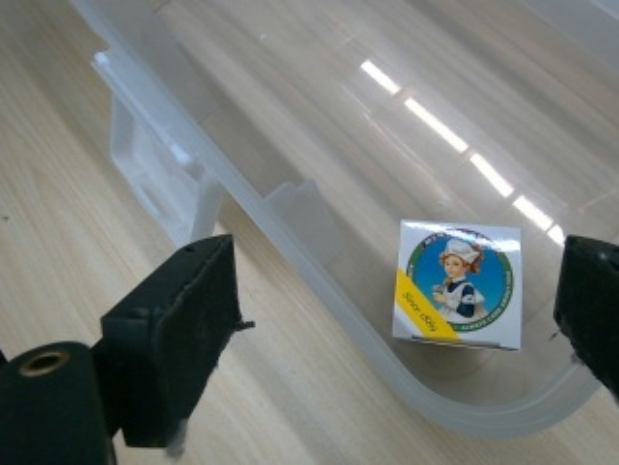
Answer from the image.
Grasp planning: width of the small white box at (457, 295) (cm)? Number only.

4.4

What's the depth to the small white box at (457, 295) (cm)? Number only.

14.9

